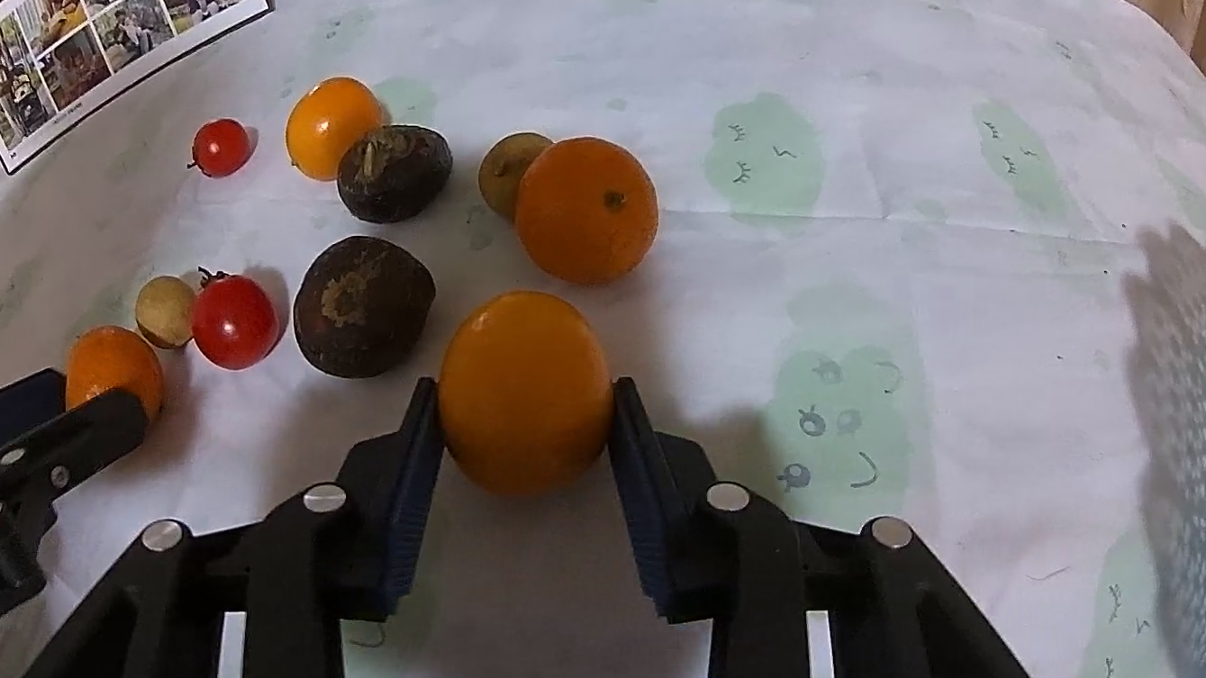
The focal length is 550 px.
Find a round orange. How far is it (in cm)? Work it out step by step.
Location: (586, 209)
Opposite edges: (519, 185), (655, 237)
Size in the image = √((655 - 519)² + (237 - 185)²) = 146 px
True size ≈ 3.9 cm
Depth = focal length × true size / size in the image = 550 × 3.9 / 146 = 14.7 cm
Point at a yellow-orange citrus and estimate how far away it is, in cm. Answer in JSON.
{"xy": [523, 392], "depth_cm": 10.3}
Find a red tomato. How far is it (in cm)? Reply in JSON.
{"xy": [235, 321], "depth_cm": 14.9}
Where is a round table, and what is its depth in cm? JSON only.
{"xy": [933, 99], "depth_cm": 18.6}
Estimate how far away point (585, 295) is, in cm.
15.7
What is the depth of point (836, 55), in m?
0.214
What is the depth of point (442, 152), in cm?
19.1
